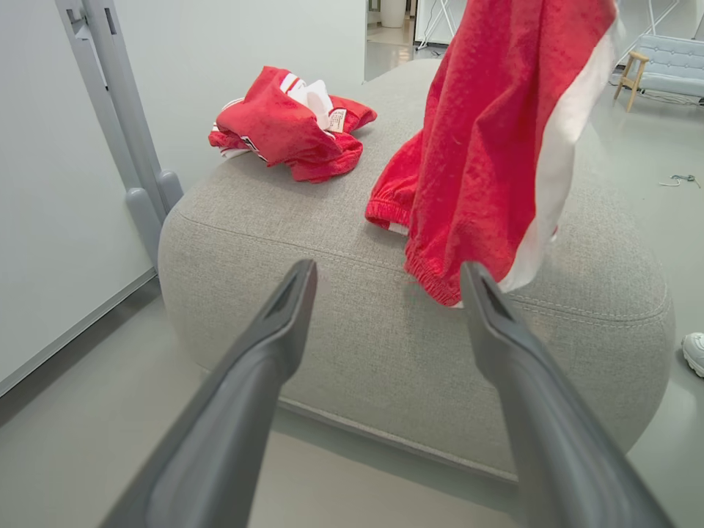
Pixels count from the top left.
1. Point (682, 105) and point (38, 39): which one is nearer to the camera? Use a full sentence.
Measured from the camera, the closer of point (682, 105) and point (38, 39) is point (38, 39).
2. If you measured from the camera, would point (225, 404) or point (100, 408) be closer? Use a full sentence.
Looking at point (225, 404) and point (100, 408), what sits nearer the lens is point (225, 404).
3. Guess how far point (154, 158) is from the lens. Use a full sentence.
The camera is separated from point (154, 158) by 25.4 inches.
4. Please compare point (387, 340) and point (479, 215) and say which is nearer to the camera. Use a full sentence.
Of point (387, 340) and point (479, 215), the camera is closer to point (479, 215).
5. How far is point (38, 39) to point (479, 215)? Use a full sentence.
Point (38, 39) and point (479, 215) sit about 23.1 inches from each other.
